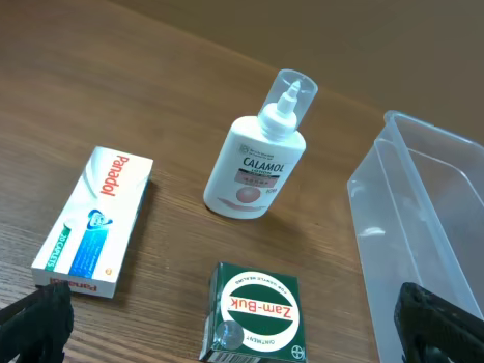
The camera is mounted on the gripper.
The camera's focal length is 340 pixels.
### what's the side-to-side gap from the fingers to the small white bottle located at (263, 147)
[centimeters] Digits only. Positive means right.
2.1

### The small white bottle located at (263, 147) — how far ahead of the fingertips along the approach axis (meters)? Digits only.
0.166

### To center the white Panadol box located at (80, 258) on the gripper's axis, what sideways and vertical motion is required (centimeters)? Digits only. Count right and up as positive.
-9.9, -6.6

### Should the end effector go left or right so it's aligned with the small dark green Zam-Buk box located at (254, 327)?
right

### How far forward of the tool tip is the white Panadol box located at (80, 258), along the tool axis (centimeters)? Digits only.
9.9

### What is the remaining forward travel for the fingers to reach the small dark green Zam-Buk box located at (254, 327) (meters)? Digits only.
0.083

